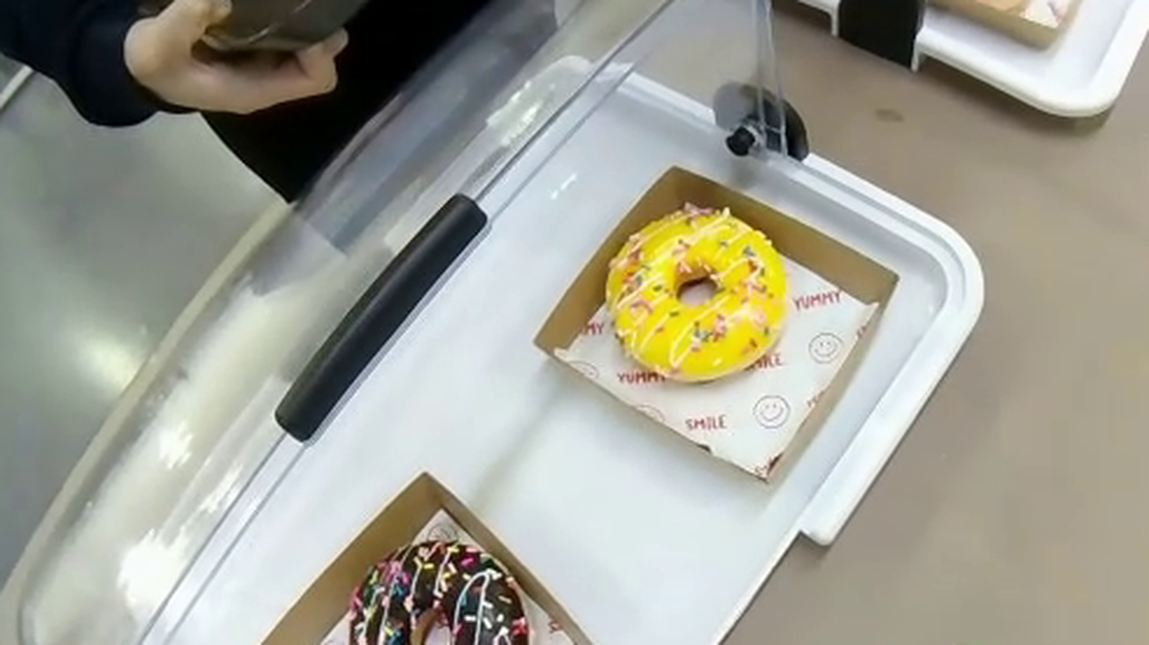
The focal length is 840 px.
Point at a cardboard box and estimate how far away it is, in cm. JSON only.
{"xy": [395, 527], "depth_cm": 40.4}
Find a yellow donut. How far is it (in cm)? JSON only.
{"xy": [705, 341], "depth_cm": 40.7}
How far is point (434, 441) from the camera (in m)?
0.443
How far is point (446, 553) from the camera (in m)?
0.382
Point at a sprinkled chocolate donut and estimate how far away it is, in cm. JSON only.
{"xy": [434, 585], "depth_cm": 37.5}
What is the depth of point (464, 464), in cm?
43.6
